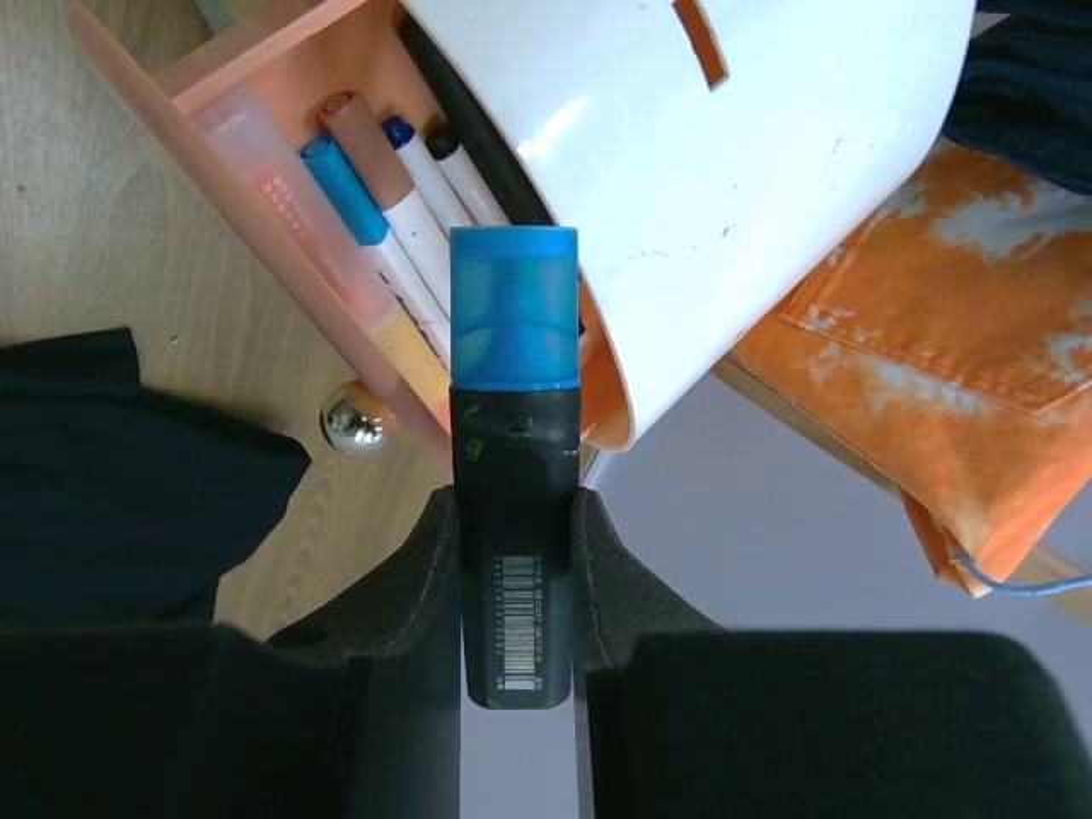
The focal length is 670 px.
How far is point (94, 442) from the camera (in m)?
0.35
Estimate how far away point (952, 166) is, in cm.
37.0
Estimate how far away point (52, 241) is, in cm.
30.6
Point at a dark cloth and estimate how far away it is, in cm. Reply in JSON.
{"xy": [139, 493], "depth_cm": 37.8}
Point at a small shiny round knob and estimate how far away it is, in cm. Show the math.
Location: (359, 425)
Edges: (329, 397), (379, 448)
Size in pixels = √((379 - 329)² + (448 - 397)²) = 71 px
Actual size ≈ 2.1 cm
Distance = focal length · actual size / size in pixels = 670 · 2.1 / 71 = 19.8 cm
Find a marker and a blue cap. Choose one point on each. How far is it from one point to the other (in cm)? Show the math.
Marker: pixel (514, 319), depth ≈ 13.1 cm
Blue cap: pixel (514, 273), depth ≈ 13.0 cm
Gap across the image ≈ 0.9 cm
Depth gap = 13.1 - 13.0 = 0.1 cm
Total distance = √(gap across the image² + depth gap²) = √(0.9² + 0.1²) = 0.9 cm
